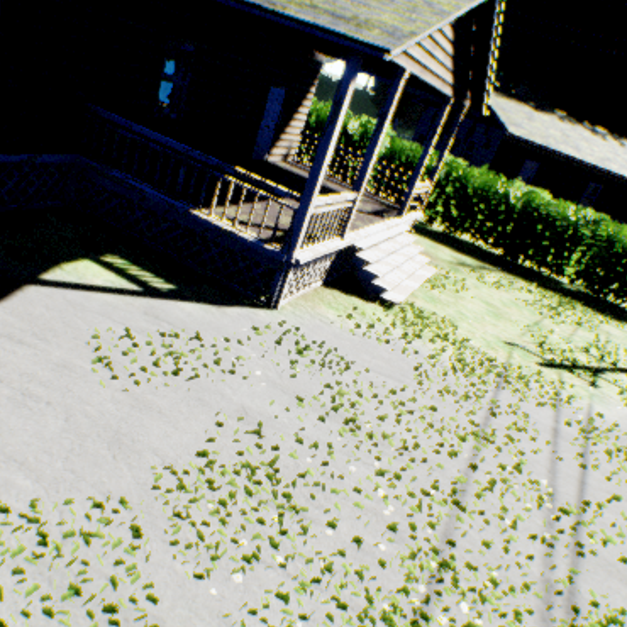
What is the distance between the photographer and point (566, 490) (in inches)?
301

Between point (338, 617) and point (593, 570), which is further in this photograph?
point (593, 570)

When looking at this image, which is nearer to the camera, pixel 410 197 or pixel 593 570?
pixel 593 570

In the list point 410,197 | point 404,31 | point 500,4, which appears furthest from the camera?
point 410,197

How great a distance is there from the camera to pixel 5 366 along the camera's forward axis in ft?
19.7

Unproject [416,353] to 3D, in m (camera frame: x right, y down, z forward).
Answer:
(1.91, 0.78, 10.24)

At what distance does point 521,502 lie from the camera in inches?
276

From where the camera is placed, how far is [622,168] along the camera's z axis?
33498mm

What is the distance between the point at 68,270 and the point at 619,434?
398 inches

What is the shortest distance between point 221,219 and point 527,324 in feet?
28.6

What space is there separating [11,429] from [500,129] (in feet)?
103

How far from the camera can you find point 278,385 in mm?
7605

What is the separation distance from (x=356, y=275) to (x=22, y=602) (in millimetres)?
9559

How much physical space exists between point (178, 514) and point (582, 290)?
20402 mm

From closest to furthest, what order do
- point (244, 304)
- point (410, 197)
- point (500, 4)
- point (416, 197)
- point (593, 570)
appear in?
1. point (593, 570)
2. point (244, 304)
3. point (500, 4)
4. point (410, 197)
5. point (416, 197)

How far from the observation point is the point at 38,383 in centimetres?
592

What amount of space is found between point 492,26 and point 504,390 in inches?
335

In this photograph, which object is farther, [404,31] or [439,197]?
[439,197]

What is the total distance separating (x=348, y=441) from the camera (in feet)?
22.1

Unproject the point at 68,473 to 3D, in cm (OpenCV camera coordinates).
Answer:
(-230, 151, 493)

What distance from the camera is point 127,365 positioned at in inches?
269

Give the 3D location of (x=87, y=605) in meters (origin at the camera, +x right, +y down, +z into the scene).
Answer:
(-1.69, 2.19, 3.87)

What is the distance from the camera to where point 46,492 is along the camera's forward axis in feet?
15.3
